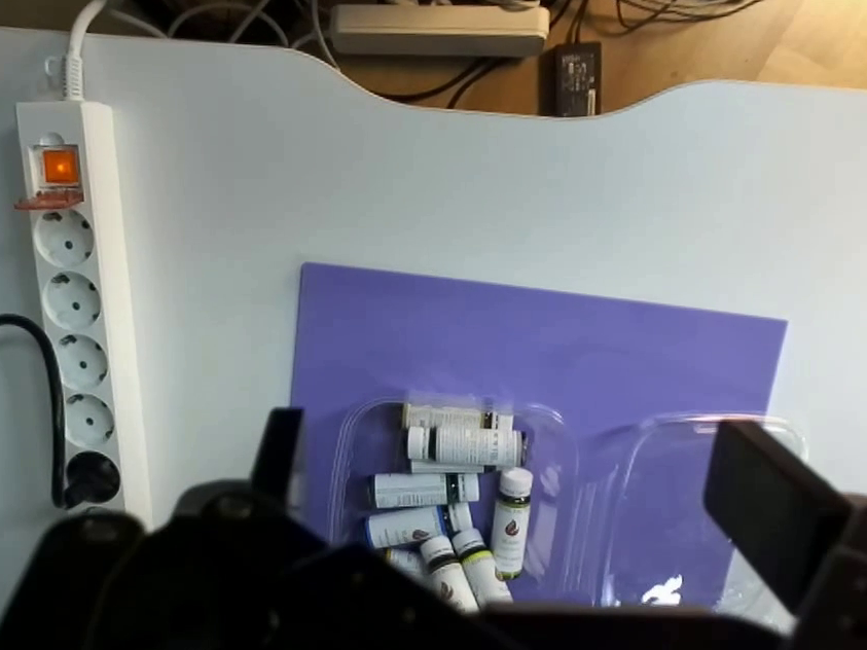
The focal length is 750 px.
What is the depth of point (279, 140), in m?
0.502
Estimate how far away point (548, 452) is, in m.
0.534
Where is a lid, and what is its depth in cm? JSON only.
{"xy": [514, 481], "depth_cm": 52.1}
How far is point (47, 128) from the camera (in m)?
0.474
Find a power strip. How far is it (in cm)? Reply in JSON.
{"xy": [372, 29], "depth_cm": 110.2}
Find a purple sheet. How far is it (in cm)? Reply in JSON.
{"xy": [601, 358], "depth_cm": 51.6}
